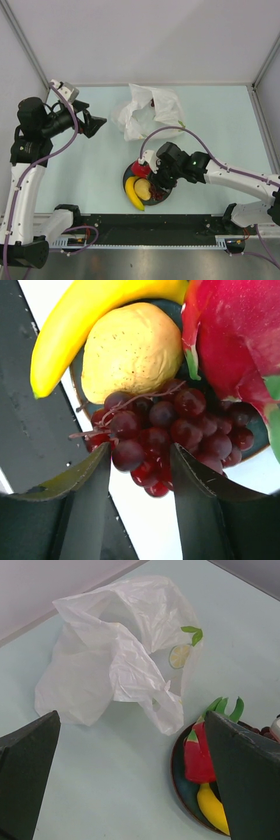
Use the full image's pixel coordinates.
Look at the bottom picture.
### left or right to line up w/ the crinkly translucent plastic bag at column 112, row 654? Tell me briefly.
The answer is left.

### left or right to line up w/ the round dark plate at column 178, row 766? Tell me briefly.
The answer is right.

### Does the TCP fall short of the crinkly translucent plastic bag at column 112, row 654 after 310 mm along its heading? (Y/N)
N

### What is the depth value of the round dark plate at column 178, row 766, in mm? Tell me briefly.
The camera is 460 mm from the round dark plate at column 178, row 766.

